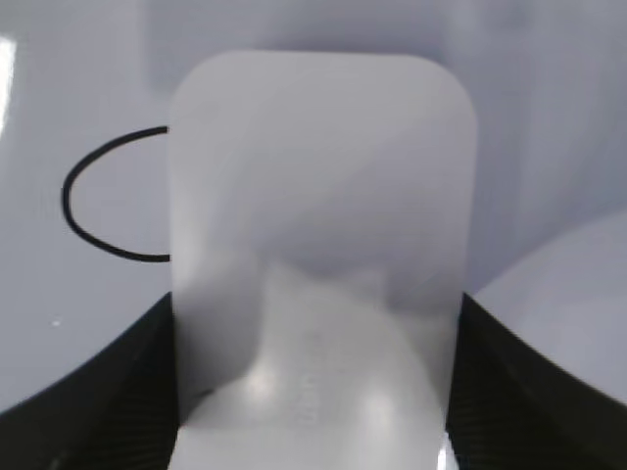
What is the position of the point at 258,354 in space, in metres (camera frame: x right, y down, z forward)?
(-0.013, 0.030, 0.106)

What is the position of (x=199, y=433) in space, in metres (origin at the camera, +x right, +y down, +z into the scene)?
(-0.027, 0.050, 0.111)

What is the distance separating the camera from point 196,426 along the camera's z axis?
111mm

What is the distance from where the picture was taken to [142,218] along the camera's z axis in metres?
0.132

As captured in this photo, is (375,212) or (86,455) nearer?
(86,455)

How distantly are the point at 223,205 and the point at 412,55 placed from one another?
5.8 centimetres

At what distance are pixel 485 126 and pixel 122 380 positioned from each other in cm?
9.8

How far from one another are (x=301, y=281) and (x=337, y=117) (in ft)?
0.114

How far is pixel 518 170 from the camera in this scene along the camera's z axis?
0.123 metres

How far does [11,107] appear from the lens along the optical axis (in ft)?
0.413

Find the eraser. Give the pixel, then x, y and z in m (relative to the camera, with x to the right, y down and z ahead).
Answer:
(317, 245), at (0.000, 0.006, 0.100)

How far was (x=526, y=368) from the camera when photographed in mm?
82

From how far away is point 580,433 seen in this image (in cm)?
6.3

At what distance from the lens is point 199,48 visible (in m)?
0.118

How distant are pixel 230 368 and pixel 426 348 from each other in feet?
0.142

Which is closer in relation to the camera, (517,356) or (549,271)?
(517,356)

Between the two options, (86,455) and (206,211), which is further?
(206,211)

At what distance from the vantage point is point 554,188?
0.406 ft
